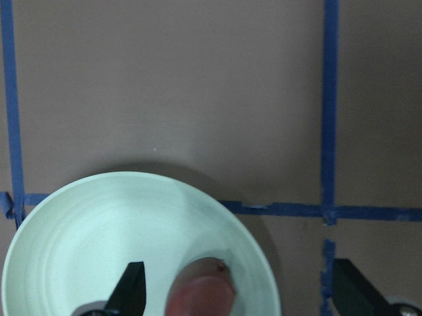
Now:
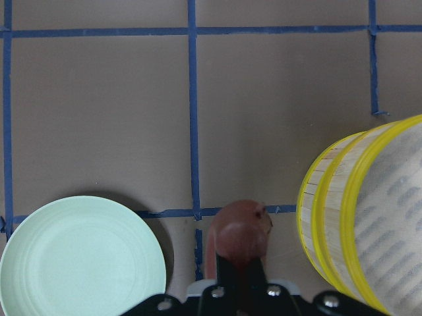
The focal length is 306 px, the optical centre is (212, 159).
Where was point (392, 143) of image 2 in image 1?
out of view
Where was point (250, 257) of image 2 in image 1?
on the gripper
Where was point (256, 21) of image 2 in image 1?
out of view
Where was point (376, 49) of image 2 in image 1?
out of view
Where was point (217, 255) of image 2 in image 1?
on the gripper
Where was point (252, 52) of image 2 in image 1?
out of view
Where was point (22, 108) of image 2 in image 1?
out of view
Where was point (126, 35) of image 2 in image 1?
out of view
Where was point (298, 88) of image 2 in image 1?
out of view
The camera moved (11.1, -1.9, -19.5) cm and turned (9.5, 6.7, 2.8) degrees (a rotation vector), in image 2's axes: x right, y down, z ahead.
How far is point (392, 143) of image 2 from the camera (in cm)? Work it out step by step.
Match in image 1: out of view, so can't triangulate
Estimated depth ≈ 32.3 cm
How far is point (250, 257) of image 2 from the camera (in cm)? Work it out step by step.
Match in image 1: it moves with the camera, so can't triangulate
Estimated depth ≈ 14.7 cm
